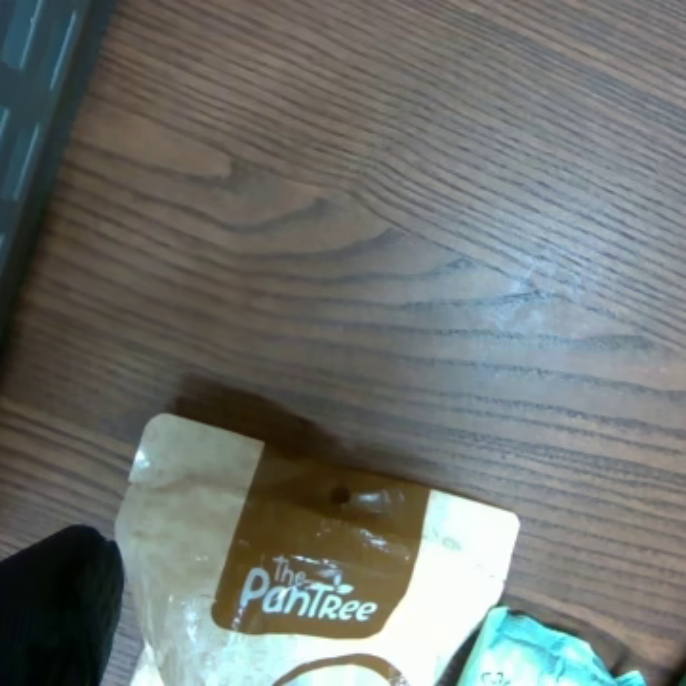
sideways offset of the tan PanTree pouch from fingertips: 3.2 cm left
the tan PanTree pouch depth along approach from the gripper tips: 9.7 cm
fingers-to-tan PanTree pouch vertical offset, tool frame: 10.3 cm down
